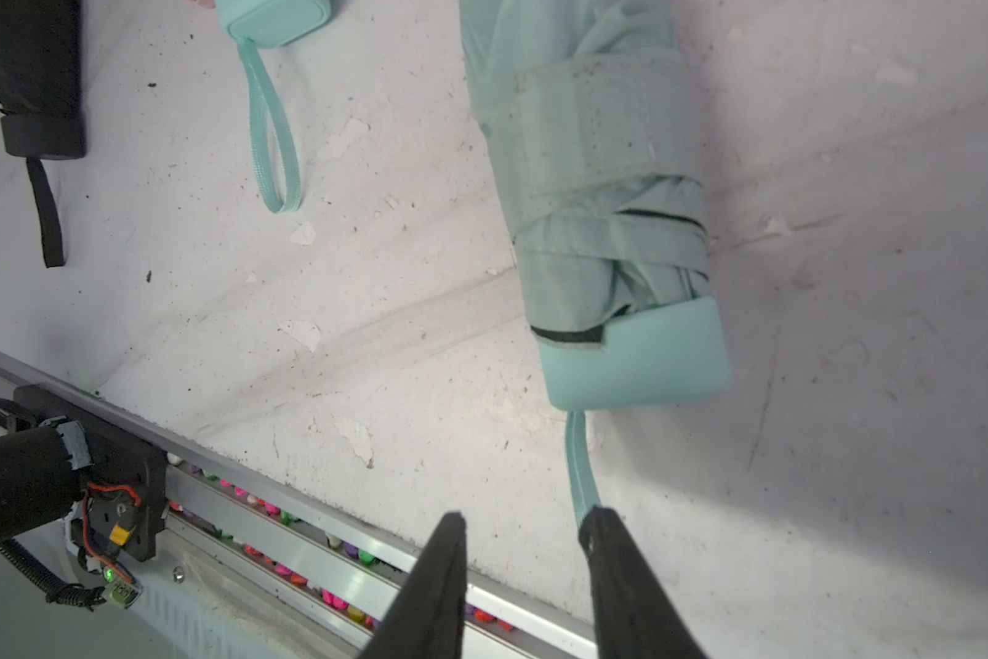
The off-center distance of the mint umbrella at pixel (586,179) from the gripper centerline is 0.015 m to the right.
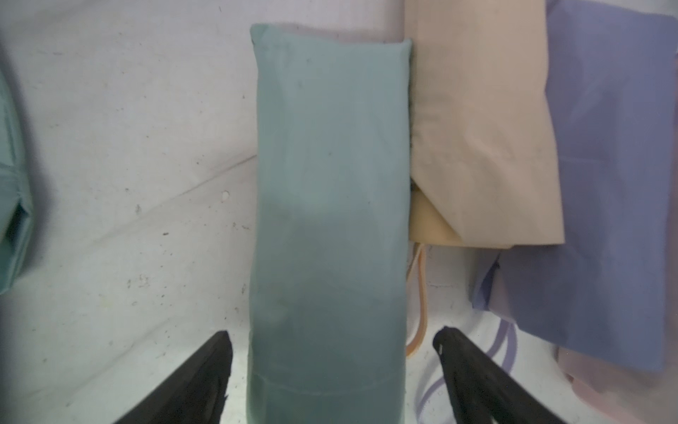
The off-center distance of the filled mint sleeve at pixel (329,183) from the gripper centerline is 0.003 m to the left.
